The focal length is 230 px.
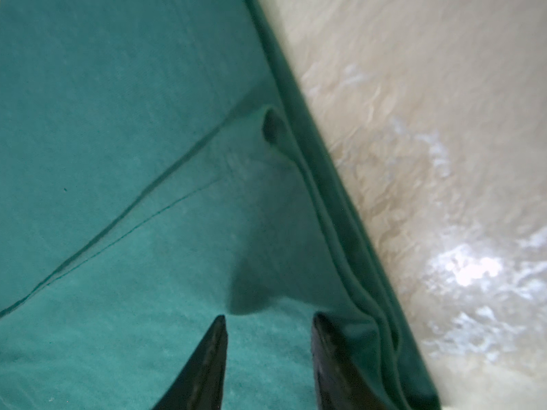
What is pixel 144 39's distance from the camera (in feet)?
0.252

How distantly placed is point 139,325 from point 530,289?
162 millimetres

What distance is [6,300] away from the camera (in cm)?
16.8

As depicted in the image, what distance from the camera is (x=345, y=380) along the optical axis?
2.53 inches

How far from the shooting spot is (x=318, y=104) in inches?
2.85

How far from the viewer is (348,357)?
0.239ft

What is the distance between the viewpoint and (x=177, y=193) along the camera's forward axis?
0.091 metres

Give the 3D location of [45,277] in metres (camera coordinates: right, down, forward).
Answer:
(-0.144, 0.043, 0.144)

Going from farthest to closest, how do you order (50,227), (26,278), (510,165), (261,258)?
(26,278), (50,227), (261,258), (510,165)

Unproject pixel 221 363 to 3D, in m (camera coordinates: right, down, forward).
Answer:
(-0.019, 0.053, 0.083)

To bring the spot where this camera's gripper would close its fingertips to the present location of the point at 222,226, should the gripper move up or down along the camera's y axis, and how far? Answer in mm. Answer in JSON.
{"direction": "up", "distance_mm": 42}

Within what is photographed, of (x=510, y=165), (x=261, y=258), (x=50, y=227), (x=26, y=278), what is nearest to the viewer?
(x=510, y=165)

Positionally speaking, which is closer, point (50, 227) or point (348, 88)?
point (348, 88)

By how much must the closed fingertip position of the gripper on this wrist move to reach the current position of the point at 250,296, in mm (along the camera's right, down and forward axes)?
(-7, -13, 3)

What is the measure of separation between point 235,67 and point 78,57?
0.218ft

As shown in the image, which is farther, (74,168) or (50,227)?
(50,227)

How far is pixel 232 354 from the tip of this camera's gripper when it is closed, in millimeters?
32

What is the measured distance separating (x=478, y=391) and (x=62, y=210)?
0.639 feet

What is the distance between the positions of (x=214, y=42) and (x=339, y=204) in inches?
2.49

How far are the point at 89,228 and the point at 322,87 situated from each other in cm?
12.5

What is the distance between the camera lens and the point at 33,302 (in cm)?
15.8

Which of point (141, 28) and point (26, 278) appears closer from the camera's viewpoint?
point (141, 28)

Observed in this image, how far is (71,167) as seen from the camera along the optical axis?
0.106 metres

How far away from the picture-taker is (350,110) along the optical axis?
0.070 m

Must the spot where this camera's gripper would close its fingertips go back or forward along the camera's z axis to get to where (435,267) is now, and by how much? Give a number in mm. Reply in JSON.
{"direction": "back", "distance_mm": 19}

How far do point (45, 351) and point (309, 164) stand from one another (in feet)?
0.797

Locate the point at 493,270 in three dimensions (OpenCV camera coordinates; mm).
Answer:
(66, 18, 70)
